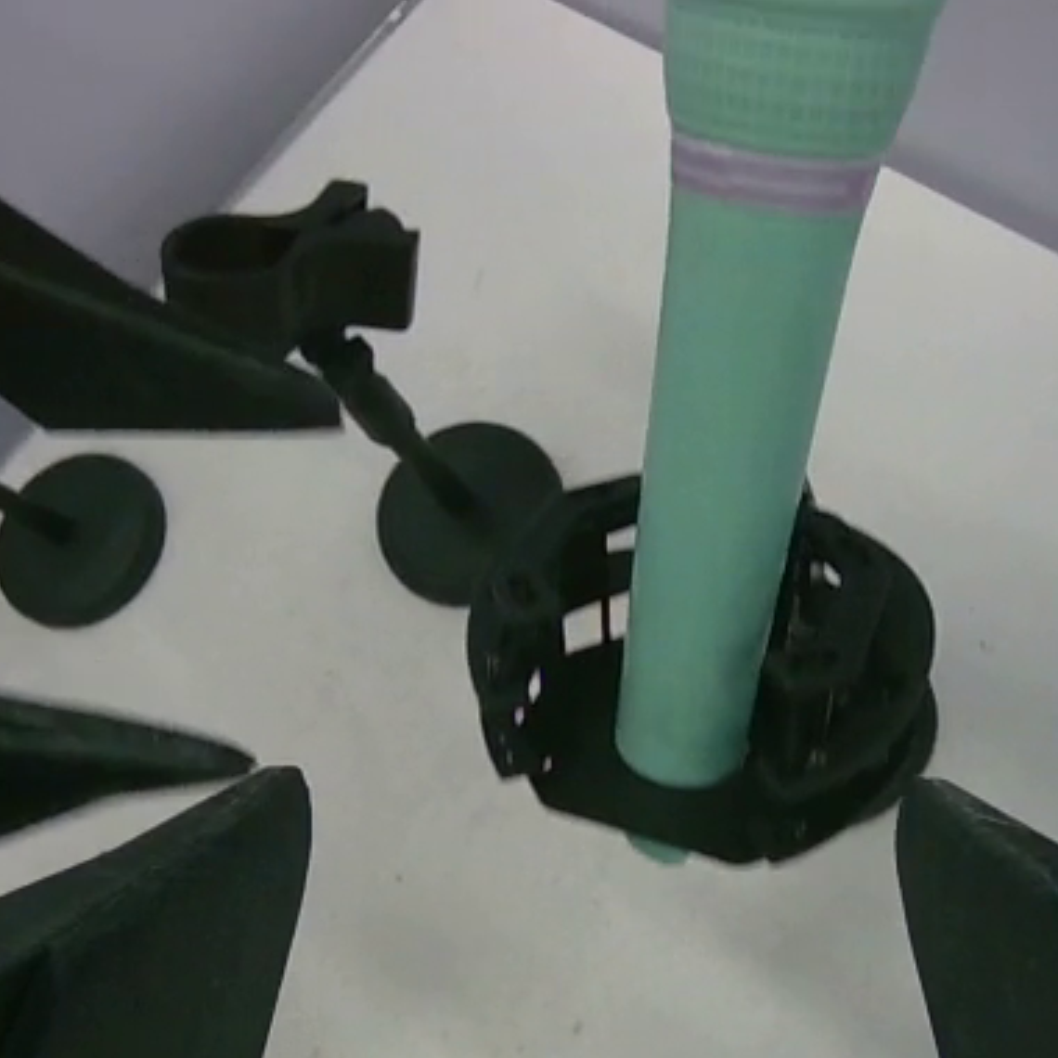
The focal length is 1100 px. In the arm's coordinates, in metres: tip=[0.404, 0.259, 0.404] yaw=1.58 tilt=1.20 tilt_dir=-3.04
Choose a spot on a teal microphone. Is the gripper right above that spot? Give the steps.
Teal microphone: at (786, 84)
Going straight down, the gripper lands at: (809, 961)
Error right in the image ≈ 0.032 m, ignoring height (the point only appears left of the landing spot because of the viewpoint)
Error up in the image ≈ 0.109 m
Image right, in the arm's axes = (cos(yaw), sin(yaw)) = (cos(1.58), sin(1.58)) = (-0.009, 1.000)
Image up, in the arm's axes = (-sin(yaw), cos(yaw)) = (-1.000, -0.009)
Move = error right × image right + error up × image up = 0.032 × (-0.009, 1.000) + 0.109 × (-1.000, -0.009) = (-0.109, 0.031) m
Target = tip + move = (0.404, 0.259) + (-0.109, 0.031) = (0.295, 0.290) m
Distance to move = √((-0.109)² + 0.031²) = 0.113 m
Lined up (within 0.02 m)? 0.113 ≥ 0.02, so no
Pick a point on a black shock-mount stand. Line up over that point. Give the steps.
Black shock-mount stand: at (842, 733)
Going straight down, the gripper lands at: (809, 961)
Error right in the image ≈ 0.030 m
Error up in the image ≈ 0.030 m
Image right, in the arm's axes = (cos(yaw), sin(yaw)) = (cos(1.58), sin(1.58)) = (-0.009, 1.000)
Image up, in the arm's axes = (-sin(yaw), cos(yaw)) = (-1.000, -0.009)
Move = error right × image right + error up × image up = 0.030 × (-0.009, 1.000) + 0.030 × (-1.000, -0.009) = (-0.030, 0.030) m
Target = tip + move = (0.404, 0.259) + (-0.030, 0.030) = (0.374, 0.289) m
Distance to move = √((-0.030)² + 0.030²) = 0.042 m
Lined up to begin with (within 0.02 m)? 0.042 ≥ 0.02, so no
